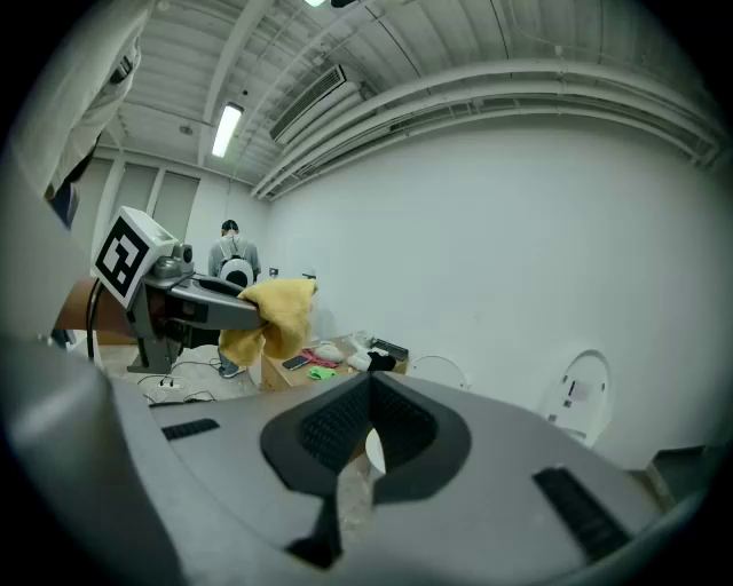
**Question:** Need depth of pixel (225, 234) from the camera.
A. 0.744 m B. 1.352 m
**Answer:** B

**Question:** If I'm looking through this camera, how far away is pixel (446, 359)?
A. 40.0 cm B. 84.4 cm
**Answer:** B

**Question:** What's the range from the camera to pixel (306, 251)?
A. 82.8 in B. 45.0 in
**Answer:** A

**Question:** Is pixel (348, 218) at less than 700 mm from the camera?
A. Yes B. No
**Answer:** B

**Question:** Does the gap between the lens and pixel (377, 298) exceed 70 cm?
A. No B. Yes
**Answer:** B

